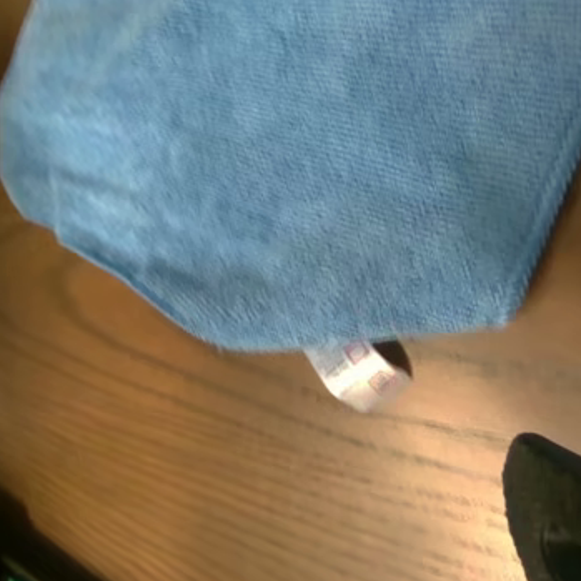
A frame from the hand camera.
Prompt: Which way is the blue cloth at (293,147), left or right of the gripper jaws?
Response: Right

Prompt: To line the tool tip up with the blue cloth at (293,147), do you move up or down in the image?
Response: Up

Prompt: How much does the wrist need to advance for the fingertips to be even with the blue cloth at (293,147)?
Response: 12.1 cm

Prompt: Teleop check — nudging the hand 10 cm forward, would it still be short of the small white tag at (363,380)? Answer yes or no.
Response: No

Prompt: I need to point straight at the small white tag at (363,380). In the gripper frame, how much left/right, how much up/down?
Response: 4.0 cm right, then 2.5 cm down

